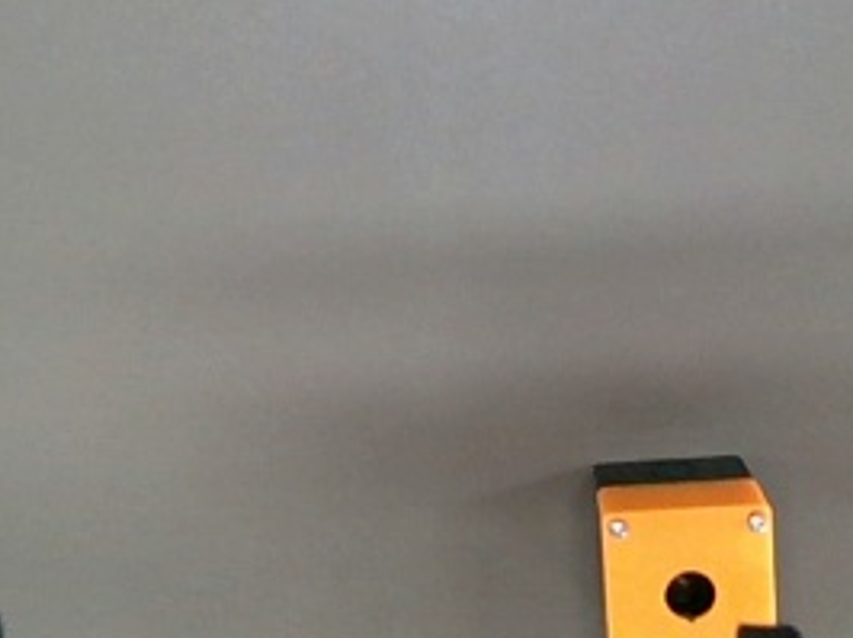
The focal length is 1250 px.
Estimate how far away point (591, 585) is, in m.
0.595
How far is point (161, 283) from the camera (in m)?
0.582
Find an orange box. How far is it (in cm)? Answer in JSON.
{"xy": [687, 527], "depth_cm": 52.6}
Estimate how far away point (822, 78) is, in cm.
55.7
